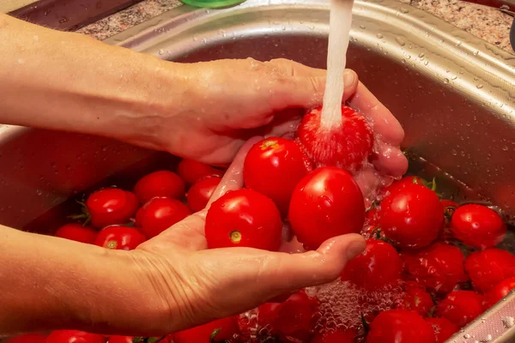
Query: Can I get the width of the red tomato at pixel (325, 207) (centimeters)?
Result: It's about 4.7 centimeters across.
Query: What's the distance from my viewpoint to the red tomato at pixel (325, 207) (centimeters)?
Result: The depth is 47.7 centimeters.
